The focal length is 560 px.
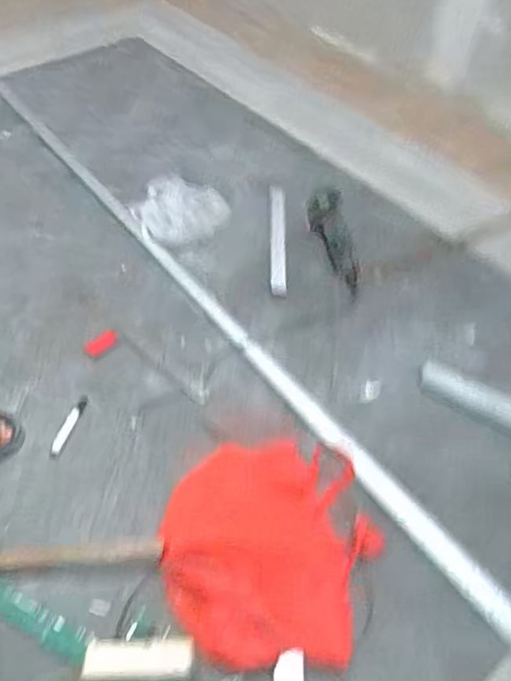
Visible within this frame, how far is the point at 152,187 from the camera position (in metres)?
1.65

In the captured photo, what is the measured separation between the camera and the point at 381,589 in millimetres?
972

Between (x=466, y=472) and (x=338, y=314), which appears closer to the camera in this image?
(x=466, y=472)

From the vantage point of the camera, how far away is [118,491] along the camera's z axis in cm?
103.7

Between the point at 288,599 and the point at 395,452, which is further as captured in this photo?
the point at 395,452

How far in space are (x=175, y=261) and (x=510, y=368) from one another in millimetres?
913

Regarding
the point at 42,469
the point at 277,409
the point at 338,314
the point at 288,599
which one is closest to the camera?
the point at 288,599

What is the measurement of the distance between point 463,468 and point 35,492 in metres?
0.87

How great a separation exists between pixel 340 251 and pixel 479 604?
955 mm

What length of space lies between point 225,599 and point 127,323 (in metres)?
0.74

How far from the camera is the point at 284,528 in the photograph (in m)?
0.94

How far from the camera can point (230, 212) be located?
5.316 ft

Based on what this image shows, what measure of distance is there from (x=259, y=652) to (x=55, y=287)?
107.2 centimetres

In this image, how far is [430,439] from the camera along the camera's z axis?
121.9 cm

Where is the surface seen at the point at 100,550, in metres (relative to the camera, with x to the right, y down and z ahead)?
(-0.268, 0.364, 0.948)

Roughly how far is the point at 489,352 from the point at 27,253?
1.29 meters

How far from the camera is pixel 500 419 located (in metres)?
1.18

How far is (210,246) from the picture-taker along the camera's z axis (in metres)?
1.53

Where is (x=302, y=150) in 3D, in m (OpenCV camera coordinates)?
(0.170, -0.683, 2.065)

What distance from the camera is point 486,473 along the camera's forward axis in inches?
45.54

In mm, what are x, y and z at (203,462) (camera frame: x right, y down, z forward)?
(-101, 238, 1081)

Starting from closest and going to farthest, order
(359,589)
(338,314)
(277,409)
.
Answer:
1. (359,589)
2. (277,409)
3. (338,314)

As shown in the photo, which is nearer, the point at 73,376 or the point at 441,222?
the point at 73,376
